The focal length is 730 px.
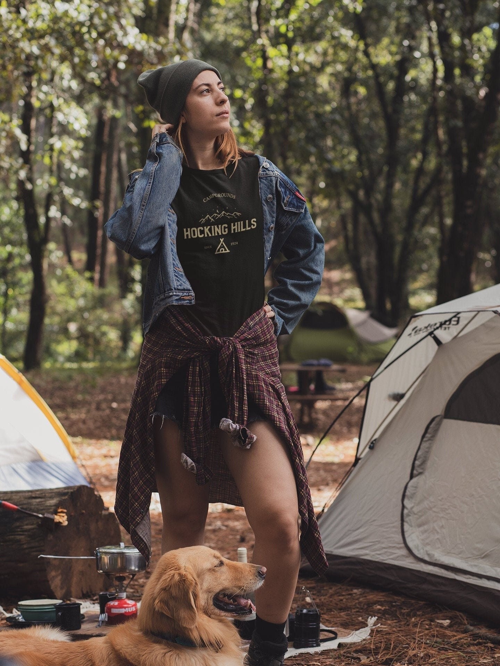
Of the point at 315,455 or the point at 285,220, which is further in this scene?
the point at 315,455

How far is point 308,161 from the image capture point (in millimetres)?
14469

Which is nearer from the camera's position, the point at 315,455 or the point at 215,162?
the point at 215,162

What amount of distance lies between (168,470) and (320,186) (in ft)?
47.3

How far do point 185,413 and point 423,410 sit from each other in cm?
248

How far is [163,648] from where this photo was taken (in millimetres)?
2250

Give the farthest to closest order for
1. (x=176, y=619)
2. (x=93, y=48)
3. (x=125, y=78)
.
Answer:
(x=125, y=78)
(x=93, y=48)
(x=176, y=619)

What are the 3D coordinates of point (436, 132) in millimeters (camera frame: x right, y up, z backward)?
(3281, 3525, -12836)

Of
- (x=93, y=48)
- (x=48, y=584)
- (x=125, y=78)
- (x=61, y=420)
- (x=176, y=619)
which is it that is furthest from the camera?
(x=125, y=78)

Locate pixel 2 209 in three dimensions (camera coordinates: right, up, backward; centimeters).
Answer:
(-580, 290, -1712)

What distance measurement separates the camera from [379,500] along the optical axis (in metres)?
4.59

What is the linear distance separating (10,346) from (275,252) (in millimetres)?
18748

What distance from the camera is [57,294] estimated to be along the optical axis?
20188 mm

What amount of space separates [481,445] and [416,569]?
31.9 inches

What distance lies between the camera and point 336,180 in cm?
1662

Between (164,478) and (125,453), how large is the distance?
0.18 metres

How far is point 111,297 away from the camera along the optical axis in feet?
70.5

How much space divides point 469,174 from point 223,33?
1461 centimetres

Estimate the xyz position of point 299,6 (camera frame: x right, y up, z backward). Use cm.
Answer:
(88, 583, -1305)

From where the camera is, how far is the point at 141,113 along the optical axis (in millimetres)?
9555

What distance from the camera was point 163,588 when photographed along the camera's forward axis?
225 cm

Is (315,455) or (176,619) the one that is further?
(315,455)

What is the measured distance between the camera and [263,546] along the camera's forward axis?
8.11 feet
